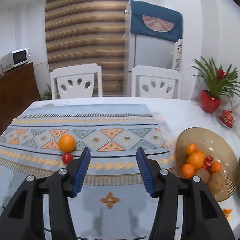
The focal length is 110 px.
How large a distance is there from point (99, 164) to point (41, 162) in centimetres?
18.6

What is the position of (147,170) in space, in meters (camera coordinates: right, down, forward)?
(0.023, 0.041, 0.086)

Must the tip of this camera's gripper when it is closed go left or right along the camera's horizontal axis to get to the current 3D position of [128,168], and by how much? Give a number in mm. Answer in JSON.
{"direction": "right", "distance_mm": 32}

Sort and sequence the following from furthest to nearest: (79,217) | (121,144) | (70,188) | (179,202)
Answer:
(121,144) > (179,202) > (79,217) > (70,188)

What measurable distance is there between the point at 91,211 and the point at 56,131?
0.998 ft

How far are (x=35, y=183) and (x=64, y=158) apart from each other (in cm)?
24.1

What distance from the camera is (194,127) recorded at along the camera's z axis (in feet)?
1.495

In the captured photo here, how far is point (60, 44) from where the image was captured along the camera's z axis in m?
1.320

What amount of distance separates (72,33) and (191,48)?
161.6 centimetres

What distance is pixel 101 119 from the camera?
1.441 feet

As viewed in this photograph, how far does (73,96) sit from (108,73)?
116.7 cm

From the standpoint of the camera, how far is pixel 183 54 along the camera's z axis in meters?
0.671

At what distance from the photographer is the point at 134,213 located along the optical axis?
18.7cm

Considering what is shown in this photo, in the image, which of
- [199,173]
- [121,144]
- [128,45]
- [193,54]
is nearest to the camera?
[199,173]

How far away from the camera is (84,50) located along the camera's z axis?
4.790ft

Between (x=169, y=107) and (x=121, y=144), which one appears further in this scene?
(x=169, y=107)

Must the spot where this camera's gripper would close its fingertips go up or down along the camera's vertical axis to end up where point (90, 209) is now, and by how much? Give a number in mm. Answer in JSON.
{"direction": "down", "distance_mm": 161}

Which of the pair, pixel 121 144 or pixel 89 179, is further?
pixel 121 144

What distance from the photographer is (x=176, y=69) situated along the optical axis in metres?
0.802

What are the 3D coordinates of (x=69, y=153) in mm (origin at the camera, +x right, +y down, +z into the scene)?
(-138, 94, 283)

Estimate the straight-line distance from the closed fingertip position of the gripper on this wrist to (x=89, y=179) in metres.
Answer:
0.180

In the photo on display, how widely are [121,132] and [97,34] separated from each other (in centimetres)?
165.5

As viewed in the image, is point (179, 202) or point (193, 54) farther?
point (193, 54)

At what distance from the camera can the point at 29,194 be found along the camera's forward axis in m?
0.041

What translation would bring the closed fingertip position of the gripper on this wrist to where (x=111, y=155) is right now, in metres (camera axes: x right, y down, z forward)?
(-0.016, 0.064, 0.189)

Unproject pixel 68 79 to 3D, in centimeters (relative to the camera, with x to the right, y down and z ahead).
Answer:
(-35.0, -28.0, 68.8)

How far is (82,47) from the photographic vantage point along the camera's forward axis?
1.425 m
